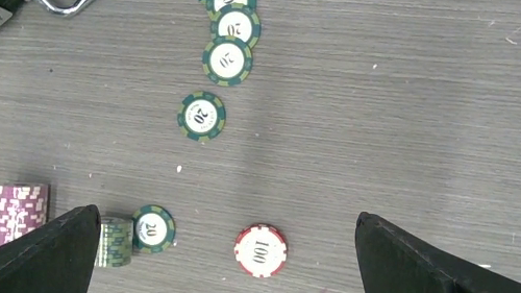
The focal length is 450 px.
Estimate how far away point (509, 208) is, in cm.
32.6
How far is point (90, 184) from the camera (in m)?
0.390
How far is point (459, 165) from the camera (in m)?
0.332
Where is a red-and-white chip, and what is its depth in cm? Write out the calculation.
Position in the image: (262, 248)
Opposite edges: (234, 250), (287, 250)
Apparent span = 287 - 234 = 53 px
True span ≈ 4.1 cm
Distance = focal length × true span / apparent span = 450 × 4.1 / 53 = 34.8 cm
